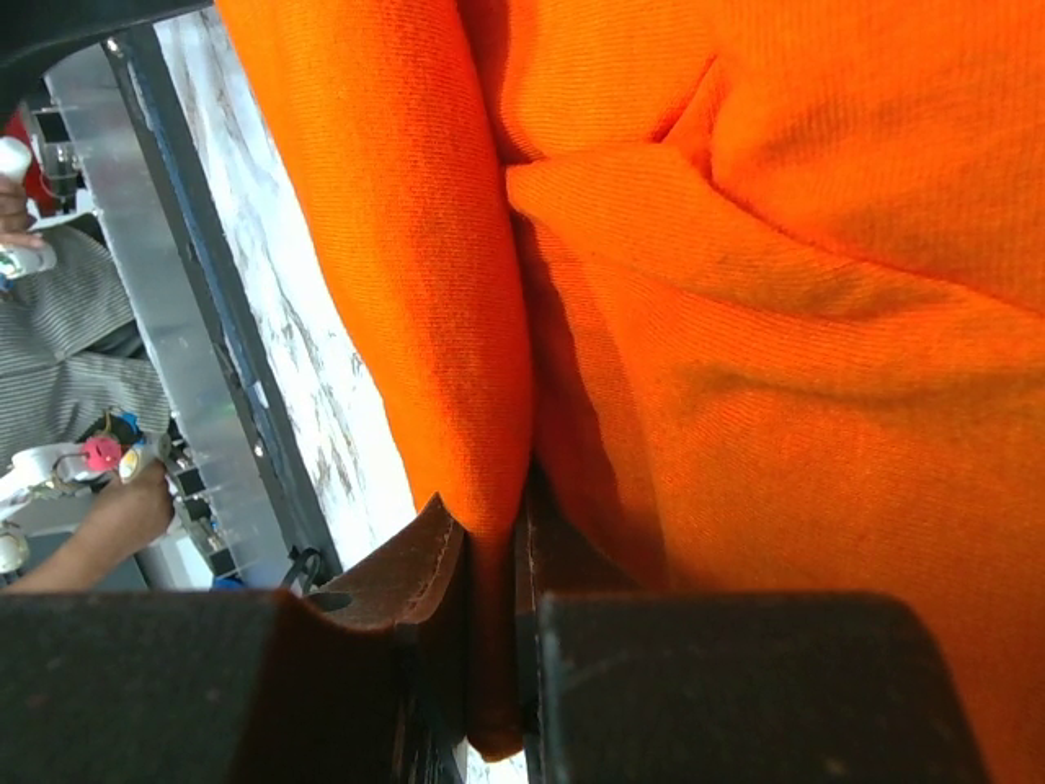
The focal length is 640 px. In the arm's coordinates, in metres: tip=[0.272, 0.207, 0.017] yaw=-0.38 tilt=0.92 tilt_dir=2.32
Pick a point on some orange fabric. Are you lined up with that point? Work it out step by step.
Orange fabric: at (771, 278)
Going straight down, the gripper lands at: (501, 480)
Offset right in the picture ≈ 0.059 m
Offset up in the picture ≈ 0.067 m
Picture right, in the arm's axes = (cos(yaw), sin(yaw)) = (cos(-0.38), sin(-0.38)) = (0.929, -0.371)
Picture up, in the arm's axes = (-sin(yaw), cos(yaw)) = (0.371, 0.929)
Move = offset right × picture right + offset up × picture up = 0.059 × (0.929, -0.371) + 0.067 × (0.371, 0.929) = (0.080, 0.040) m
Target = tip + move = (0.272, 0.207) + (0.080, 0.040) = (0.352, 0.247) m
Length of the move = √(0.080² + 0.040²) = 0.089 m
Lined up (within 0.02 m)? 0.089 ≥ 0.02, so no
